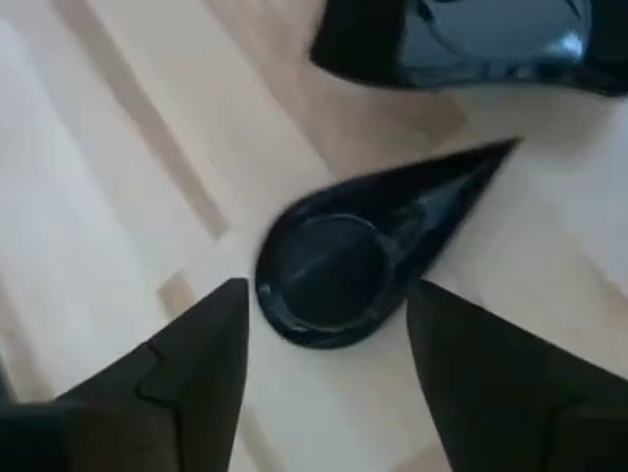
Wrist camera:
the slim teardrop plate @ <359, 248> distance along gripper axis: 4.9 cm
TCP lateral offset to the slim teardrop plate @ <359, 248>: right by 1.4 cm
